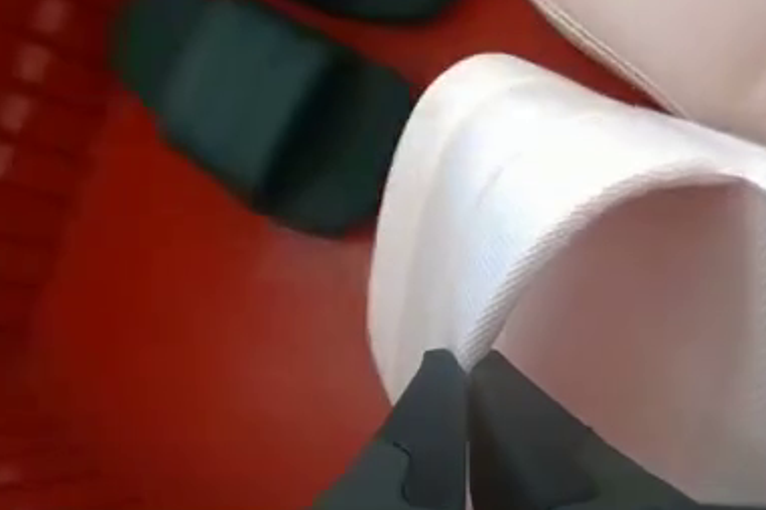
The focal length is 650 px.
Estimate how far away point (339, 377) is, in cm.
31.7
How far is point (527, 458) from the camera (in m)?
0.069
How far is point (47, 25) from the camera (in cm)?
39.5
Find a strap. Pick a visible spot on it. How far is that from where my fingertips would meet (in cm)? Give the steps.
Where the fingertips would meet: pixel (466, 371), depth: about 10.9 cm
Strap: pixel (254, 65), depth: about 29.9 cm
Forward = object depth - fingertip depth = 29.9 - 10.9 = 19.0 cm
Right of the fingertips: about -7.8 cm
Down from the fingertips: about -10.8 cm
Total distance = sqrt(forward^2 + right^2 + down^2) = sqrt(19.0^2 + (-7.8)^2 + (-10.8)^2) = 23.2 cm
